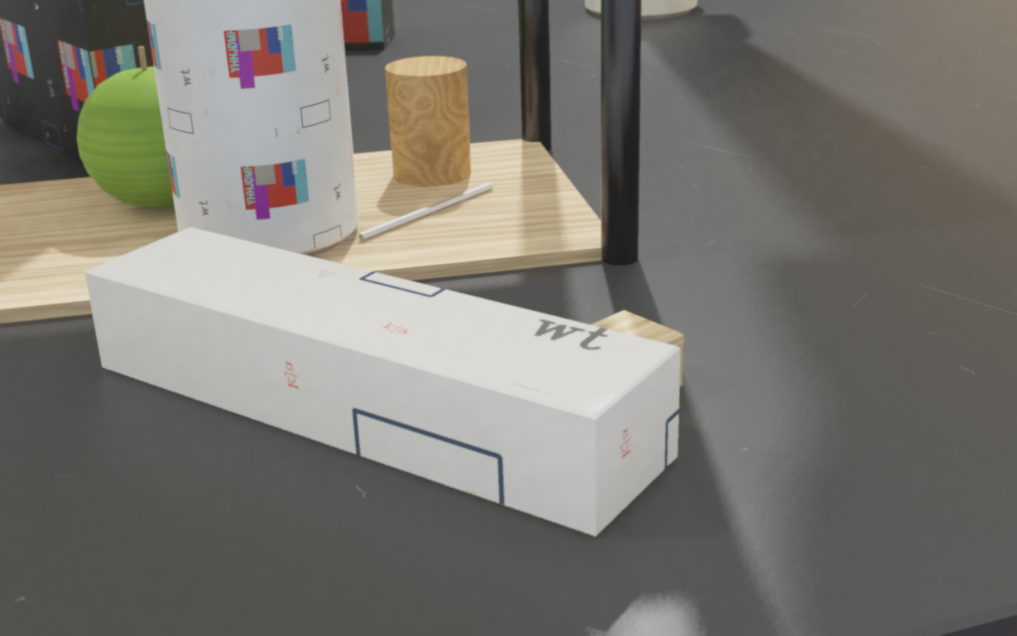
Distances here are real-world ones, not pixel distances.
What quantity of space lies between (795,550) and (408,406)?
0.368ft

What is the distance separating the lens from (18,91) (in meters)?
0.696

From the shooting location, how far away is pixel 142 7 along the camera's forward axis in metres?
0.612

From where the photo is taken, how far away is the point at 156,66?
48.7 centimetres

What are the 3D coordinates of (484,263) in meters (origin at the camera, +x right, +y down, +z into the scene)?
(-0.010, -0.022, 0.504)

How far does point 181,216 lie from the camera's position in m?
0.509

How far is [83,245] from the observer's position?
531 millimetres

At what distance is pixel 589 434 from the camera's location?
32.5cm

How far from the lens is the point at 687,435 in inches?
15.15

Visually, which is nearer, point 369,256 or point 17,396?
point 17,396

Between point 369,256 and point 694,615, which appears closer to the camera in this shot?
point 694,615

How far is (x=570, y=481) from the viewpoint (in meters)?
0.335

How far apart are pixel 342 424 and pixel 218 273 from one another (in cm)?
7.6

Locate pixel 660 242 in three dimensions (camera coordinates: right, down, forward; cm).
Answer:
(6.3, -3.1, 52.9)

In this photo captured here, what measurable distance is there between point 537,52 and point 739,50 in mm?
256

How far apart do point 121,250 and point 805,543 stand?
0.317 metres

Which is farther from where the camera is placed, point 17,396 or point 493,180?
point 493,180
